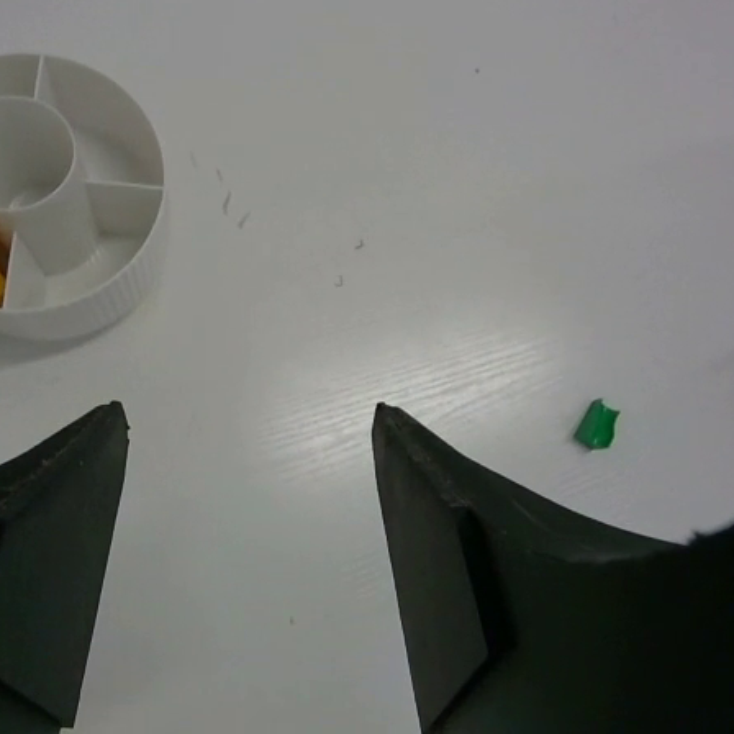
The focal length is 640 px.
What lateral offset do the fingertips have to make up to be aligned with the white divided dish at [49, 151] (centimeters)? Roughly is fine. 12 centimeters to the left.
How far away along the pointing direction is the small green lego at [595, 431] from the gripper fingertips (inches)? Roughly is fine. Approx. 6 inches.
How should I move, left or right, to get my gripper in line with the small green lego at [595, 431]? Right.
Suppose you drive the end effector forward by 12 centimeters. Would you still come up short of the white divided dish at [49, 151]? Yes.
